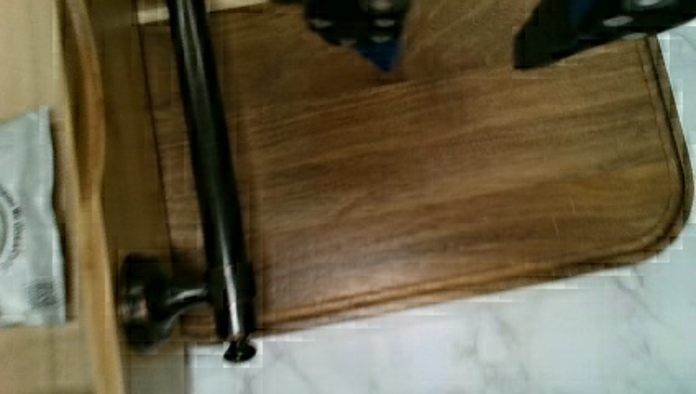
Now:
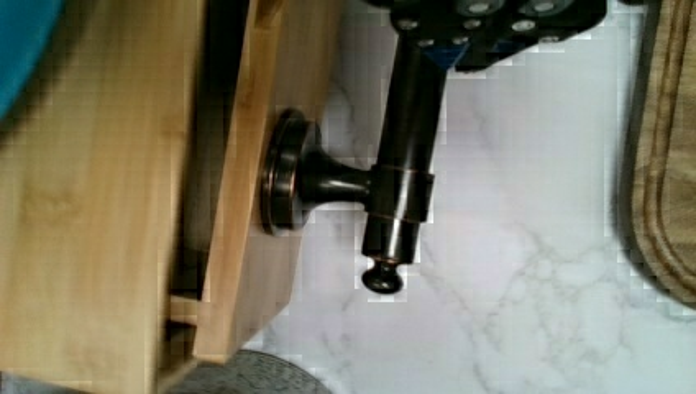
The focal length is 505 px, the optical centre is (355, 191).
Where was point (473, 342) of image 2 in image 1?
out of view
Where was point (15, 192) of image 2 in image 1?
out of view
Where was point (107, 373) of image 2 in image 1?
out of view
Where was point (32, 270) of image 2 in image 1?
out of view
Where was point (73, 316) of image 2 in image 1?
out of view
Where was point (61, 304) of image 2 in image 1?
out of view
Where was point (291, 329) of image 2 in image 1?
out of view
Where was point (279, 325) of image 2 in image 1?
out of view
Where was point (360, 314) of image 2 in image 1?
out of view
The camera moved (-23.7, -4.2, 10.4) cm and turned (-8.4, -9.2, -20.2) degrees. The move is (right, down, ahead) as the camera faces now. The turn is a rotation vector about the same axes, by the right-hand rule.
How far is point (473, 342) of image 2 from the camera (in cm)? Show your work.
Match in image 1: out of view, so can't triangulate
Depth: about 27.9 cm
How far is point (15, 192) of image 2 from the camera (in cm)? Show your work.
Match in image 1: out of view, so can't triangulate
Depth: about 16.9 cm
